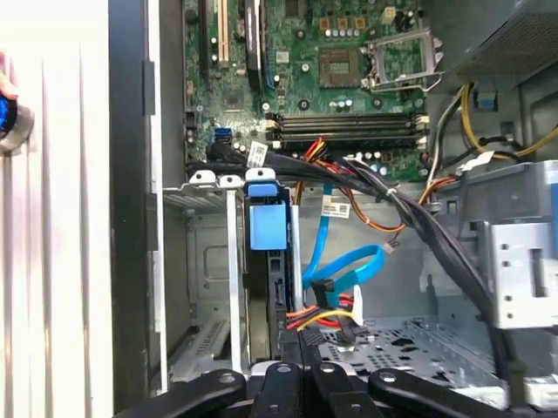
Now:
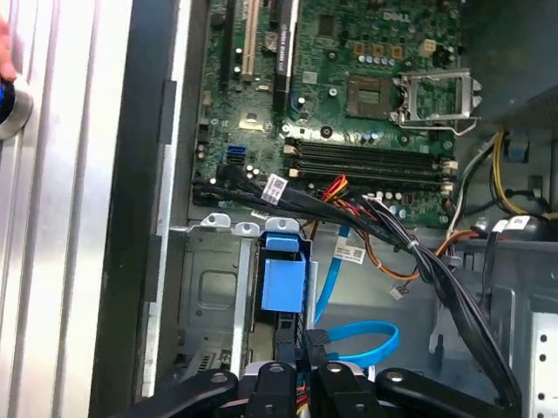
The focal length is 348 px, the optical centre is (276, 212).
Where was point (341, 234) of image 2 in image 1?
[325, 193]
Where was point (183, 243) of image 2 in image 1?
[184, 222]
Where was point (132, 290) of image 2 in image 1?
[136, 240]
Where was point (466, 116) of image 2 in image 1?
[431, 72]
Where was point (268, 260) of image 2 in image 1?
[251, 207]
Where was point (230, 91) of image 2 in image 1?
[211, 79]
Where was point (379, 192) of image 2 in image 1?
[359, 153]
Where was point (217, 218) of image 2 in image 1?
[203, 174]
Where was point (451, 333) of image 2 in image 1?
[439, 273]
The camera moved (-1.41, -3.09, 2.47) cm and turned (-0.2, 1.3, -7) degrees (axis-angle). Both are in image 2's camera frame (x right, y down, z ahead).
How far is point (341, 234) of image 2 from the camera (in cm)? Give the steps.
Match in image 1: (325, 193)
Lens distortion: small
Corrected for the turn = (325, 193) rotated by (0.2, -1.3, 7) degrees = (319, 197)
Disparity in y = 197 - 234 = -37 px
Pixels from centre = 197 - 212 = -15 px
Depth = (focal length * move down - pixels from centre * move ahead) / disparity = (348 * (-3.09) - (-15) * 2.47) / (-37) = (-1075.32 - (-37.05)) / (-37) = -1038.27 / (-37) = 28.1 cm
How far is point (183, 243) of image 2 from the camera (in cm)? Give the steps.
Match in image 1: (184, 222)
Lens distortion: small
Corrected for the turn = (184, 222) rotated by (0.2, -1.3, 7) degrees = (175, 209)
Disparity in y = 209 - 243 = -34 px
Pixels from centre = 209 - 212 = -3 px
Depth = (focal length * move down - pixels from centre * move ahead) / disparity = (348 * (-3.09) - (-3) * 2.47) / (-34) = (-1075.32 - (-7.41)) / (-34) = -1067.91 / (-34) = 31.4 cm
